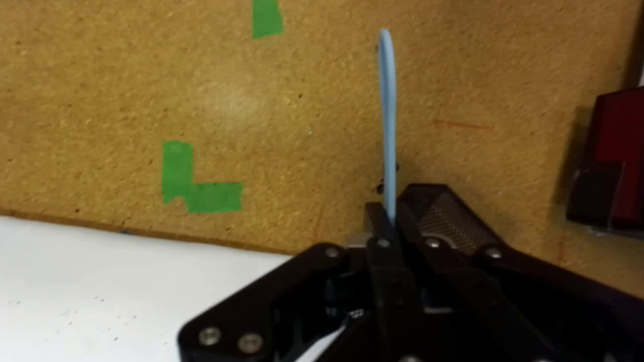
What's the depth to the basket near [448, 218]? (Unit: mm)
260 mm
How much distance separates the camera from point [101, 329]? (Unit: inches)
10.6 in
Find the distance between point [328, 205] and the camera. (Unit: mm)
291 mm
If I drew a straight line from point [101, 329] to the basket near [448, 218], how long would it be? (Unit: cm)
26.3 cm
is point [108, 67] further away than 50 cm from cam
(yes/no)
no
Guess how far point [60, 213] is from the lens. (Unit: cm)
26.5 cm
